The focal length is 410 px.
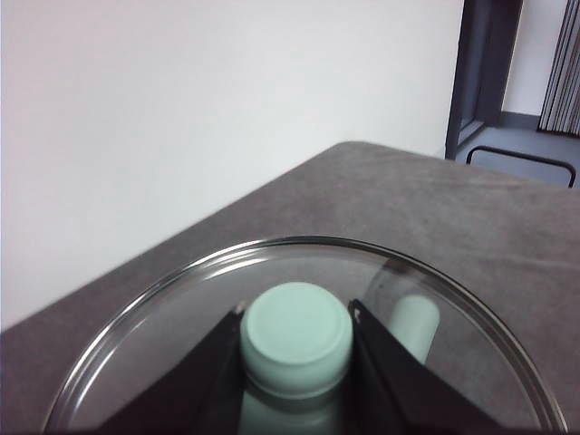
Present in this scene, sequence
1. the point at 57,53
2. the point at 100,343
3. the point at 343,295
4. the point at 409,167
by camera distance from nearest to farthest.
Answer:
the point at 100,343 < the point at 343,295 < the point at 57,53 < the point at 409,167

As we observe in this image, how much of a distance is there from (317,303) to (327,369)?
0.060ft

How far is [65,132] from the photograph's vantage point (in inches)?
17.28

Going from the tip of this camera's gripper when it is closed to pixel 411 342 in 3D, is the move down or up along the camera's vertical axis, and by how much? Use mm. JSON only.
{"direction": "down", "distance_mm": 22}

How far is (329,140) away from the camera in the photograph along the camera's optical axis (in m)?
0.847

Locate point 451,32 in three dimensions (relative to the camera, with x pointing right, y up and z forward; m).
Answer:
(0.439, 0.528, 1.174)

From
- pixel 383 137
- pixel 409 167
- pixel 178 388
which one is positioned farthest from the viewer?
pixel 383 137

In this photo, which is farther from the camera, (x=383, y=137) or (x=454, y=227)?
(x=383, y=137)

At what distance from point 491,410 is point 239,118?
560 mm

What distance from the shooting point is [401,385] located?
3.03 inches

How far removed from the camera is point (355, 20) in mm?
790

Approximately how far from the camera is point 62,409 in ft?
0.450

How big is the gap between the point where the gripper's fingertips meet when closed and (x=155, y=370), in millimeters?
68

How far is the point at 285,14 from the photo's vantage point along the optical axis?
0.640 meters

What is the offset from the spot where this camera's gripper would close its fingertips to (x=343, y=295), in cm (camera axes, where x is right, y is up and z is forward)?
(2.0, -0.5, 6.2)

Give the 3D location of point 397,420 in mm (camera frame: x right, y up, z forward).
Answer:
(17, -33, 68)

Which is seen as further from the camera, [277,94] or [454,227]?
[277,94]

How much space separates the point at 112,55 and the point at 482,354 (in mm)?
463

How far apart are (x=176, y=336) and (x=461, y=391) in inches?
4.36

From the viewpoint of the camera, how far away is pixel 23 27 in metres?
0.378

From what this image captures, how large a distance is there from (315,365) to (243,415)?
0.92 inches

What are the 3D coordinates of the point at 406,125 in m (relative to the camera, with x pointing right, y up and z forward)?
(0.300, 0.254, 1.131)

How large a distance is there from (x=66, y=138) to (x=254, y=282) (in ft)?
1.168

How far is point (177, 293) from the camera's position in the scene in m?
0.179

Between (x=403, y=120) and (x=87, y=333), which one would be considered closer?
(x=87, y=333)

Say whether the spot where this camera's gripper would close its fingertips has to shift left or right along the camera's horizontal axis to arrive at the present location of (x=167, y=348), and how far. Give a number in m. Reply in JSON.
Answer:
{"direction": "left", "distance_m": 0.052}

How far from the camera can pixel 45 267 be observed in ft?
1.535
